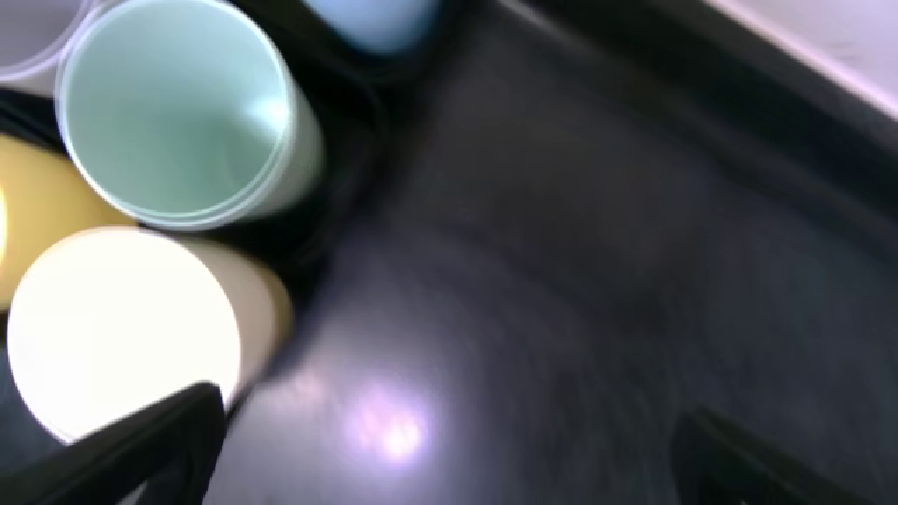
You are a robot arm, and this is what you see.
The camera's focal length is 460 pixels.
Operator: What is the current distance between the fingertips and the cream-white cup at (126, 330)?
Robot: 4.5 in.
